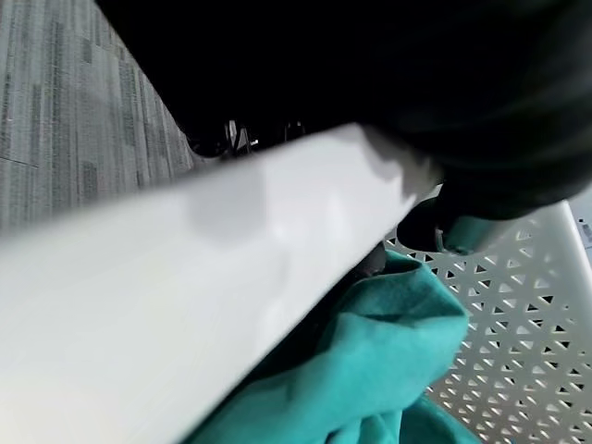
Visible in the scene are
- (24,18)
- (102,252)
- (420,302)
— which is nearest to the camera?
(102,252)

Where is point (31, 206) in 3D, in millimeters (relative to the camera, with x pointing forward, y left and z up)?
(526, 495, 59)

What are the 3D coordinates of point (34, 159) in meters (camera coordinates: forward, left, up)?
(0.551, 0.514, 0.152)

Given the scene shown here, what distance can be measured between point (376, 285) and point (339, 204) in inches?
1.41

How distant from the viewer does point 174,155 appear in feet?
2.707

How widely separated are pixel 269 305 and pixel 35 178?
2.319 ft

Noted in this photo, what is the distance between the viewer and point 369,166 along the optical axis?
69 millimetres

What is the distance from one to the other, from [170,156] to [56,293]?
87.6cm

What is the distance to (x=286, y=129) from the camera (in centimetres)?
7.4

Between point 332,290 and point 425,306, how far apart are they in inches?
1.24

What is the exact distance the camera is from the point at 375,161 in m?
0.070

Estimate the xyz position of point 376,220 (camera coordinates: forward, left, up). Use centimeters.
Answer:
(7.3, -1.9, 0.5)

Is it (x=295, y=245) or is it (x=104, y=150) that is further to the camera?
(x=104, y=150)

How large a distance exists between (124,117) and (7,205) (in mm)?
349

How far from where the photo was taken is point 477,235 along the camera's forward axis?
0.083 meters

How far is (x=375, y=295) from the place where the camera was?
8.8 cm

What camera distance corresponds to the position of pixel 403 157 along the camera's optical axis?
7.3 centimetres

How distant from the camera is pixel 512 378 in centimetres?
19.4

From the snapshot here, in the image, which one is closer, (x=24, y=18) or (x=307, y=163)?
(x=307, y=163)

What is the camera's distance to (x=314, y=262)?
2.57 inches

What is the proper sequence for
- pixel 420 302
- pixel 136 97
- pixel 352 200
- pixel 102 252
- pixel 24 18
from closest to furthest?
pixel 102 252 → pixel 352 200 → pixel 420 302 → pixel 24 18 → pixel 136 97

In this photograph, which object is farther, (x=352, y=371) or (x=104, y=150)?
(x=104, y=150)

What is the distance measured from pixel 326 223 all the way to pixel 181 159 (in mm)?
887
